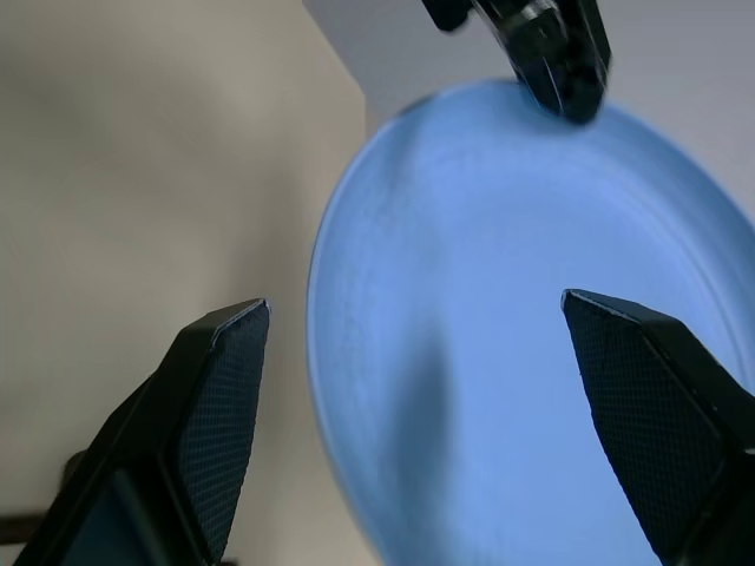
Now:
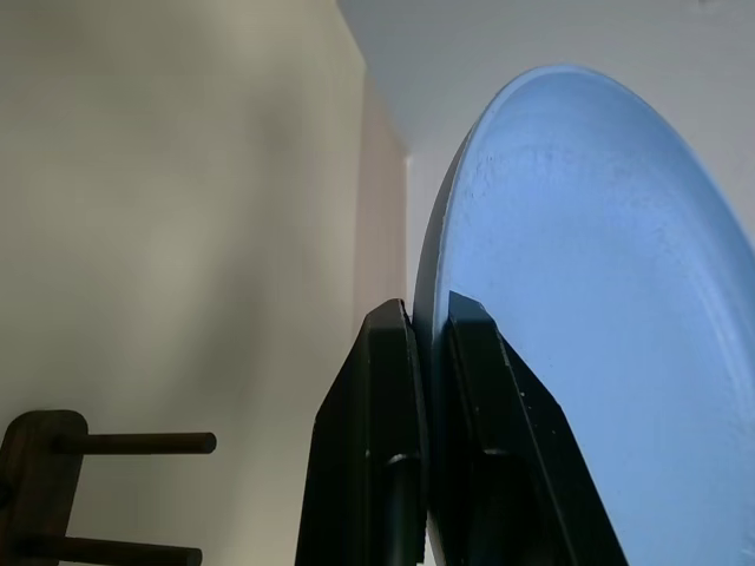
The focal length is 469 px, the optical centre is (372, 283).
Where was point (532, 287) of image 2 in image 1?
[504, 288]
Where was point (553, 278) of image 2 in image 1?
[526, 278]
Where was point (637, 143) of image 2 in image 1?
[600, 143]
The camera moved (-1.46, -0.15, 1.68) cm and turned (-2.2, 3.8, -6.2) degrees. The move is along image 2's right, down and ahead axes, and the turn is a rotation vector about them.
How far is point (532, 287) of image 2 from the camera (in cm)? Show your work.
In image 1: (504, 288)
Lens distortion: small
Without the rotation = (504, 288) rotated by (2.2, -3.8, 6.2) degrees = (471, 282)
Shift in x = 471 - 532 = -61 px
Pixels from centre = 471 - 372 = 99 px
Depth = (focal length · move right - pixels from centre · move ahead) / shift = (469 · (-1.46) - 99 · 1.68) / (-61) = (-684.74 - 166.32) / (-61) = -851.06 / (-61) = 14.0 cm
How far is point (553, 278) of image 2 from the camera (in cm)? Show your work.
In image 1: (526, 278)
Lens distortion: small
Without the rotation = (526, 278) rotated by (2.2, -3.8, 6.2) degrees = (493, 275)
Shift in x = 493 - 553 = -60 px
Pixels from centre = 493 - 372 = 121 px
Depth = (focal length · move right - pixels from centre · move ahead) / shift = (469 · (-1.46) - 121 · 1.68) / (-60) = (-684.74 - 203.28) / (-60) = -888.02 / (-60) = 14.8 cm
